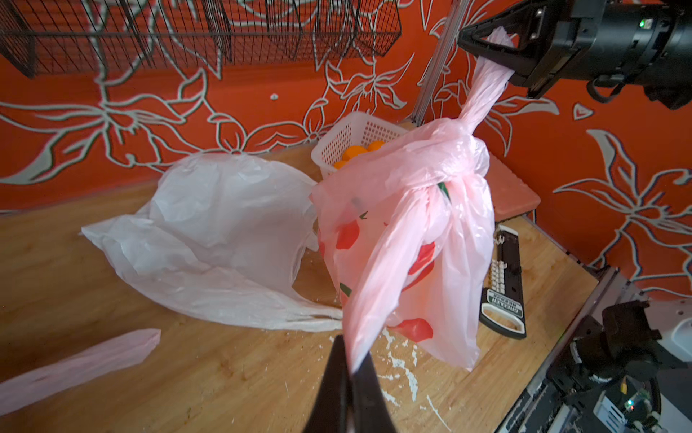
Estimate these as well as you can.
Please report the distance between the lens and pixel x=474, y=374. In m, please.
That's 0.414 meters.
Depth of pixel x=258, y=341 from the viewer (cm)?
39.0 centimeters from the camera.
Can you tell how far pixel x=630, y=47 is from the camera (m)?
I'd estimate 0.208 meters.
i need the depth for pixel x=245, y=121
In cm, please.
58.8 centimeters.
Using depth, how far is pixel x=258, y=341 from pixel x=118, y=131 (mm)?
~452 millimeters
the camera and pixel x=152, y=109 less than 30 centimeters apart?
No.
